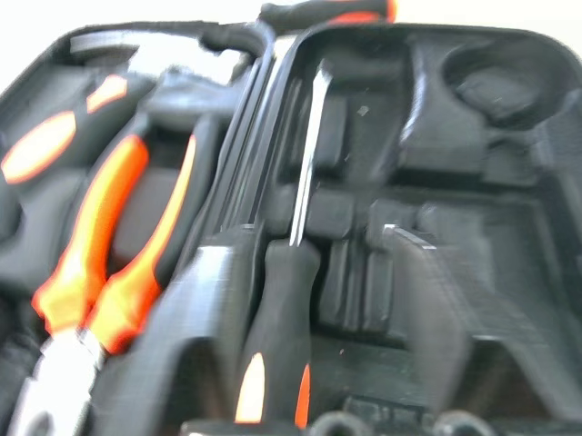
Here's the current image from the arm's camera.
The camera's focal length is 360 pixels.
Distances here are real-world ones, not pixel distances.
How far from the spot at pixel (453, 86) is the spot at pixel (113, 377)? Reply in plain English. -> It's about 18.9 centimeters.
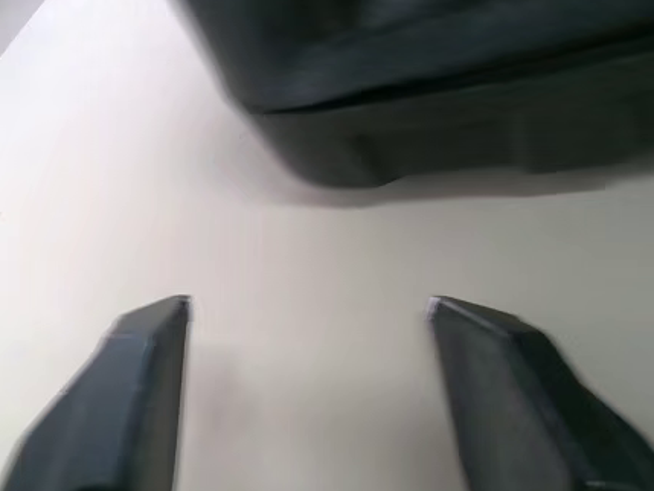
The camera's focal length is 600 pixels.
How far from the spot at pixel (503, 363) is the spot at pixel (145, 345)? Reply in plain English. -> It's about 4.6 centimeters.
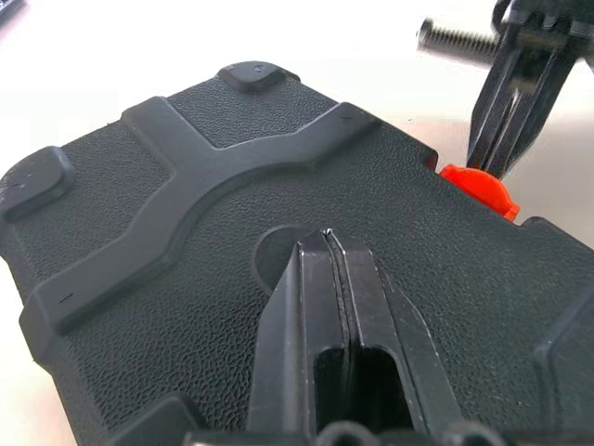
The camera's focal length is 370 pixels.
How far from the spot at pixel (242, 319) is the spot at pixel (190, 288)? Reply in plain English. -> It's about 1.8 centimeters.
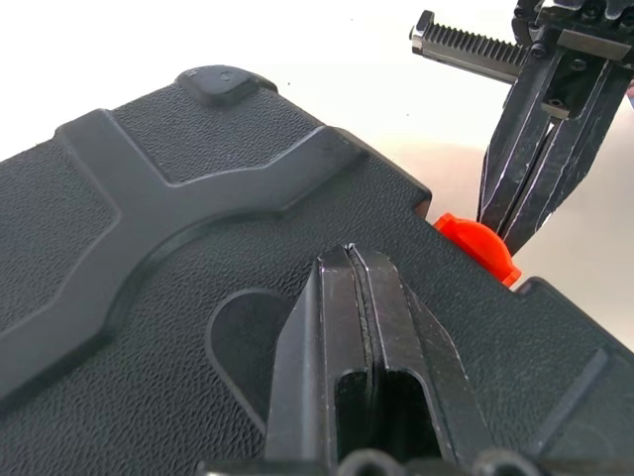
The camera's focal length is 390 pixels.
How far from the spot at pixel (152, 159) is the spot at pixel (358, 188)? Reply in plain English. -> It's about 6.1 centimeters.
